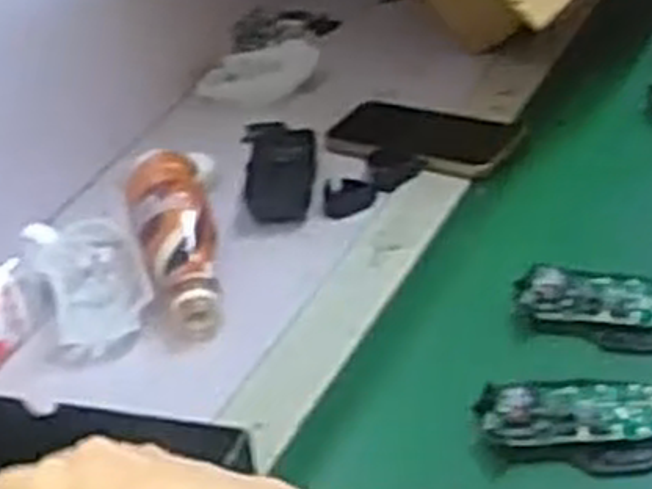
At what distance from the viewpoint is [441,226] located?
93.5 centimetres

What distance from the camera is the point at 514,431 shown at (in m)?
0.695

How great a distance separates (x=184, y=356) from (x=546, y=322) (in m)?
0.243

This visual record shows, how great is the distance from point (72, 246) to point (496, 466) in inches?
14.18

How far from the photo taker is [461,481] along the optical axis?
0.689 meters

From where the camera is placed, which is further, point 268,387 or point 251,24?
point 251,24

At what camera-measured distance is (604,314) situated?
794mm

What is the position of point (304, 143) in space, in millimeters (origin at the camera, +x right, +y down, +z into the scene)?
(-18, -85, 1037)

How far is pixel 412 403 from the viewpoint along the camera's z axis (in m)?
0.727

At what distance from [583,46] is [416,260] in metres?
0.445

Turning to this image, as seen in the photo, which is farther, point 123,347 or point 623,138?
point 623,138

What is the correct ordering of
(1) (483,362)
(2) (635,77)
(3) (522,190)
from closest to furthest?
1. (1) (483,362)
2. (3) (522,190)
3. (2) (635,77)

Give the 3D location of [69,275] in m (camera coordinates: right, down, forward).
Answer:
(-0.183, 0.022, 0.871)

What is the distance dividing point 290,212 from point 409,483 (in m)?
0.336

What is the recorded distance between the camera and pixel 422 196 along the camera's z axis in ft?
3.218

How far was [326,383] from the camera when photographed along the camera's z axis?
0.767 meters

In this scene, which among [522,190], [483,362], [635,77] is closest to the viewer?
[483,362]

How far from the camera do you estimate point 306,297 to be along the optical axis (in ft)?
2.837

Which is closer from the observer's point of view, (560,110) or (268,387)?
(268,387)

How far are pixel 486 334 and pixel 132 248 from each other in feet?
0.879

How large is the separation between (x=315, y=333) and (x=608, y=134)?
378mm

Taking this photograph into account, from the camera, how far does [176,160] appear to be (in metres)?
0.937

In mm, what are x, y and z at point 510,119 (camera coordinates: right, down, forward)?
(164, -111, 1092)
